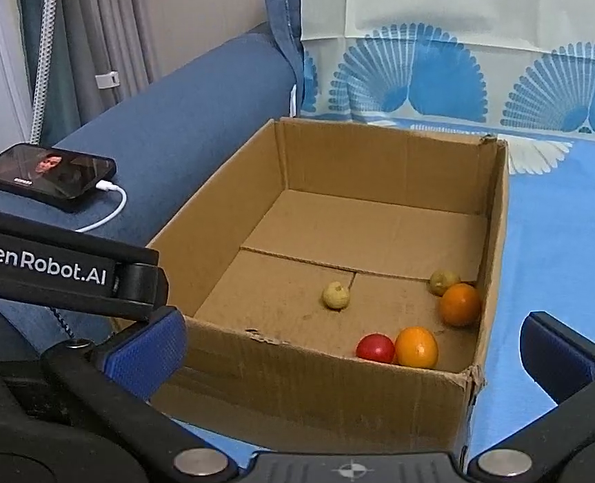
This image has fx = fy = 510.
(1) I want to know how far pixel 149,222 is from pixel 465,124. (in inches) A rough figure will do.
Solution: ~21 inches
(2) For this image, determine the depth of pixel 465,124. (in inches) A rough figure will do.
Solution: Pixel 465,124 sits about 31 inches away.
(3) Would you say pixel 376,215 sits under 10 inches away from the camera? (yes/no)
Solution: no
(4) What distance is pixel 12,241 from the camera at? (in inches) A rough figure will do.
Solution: Depth: 5 inches.
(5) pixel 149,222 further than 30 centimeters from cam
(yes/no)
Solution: yes
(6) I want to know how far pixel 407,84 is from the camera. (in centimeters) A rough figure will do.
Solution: Close to 79 centimeters.
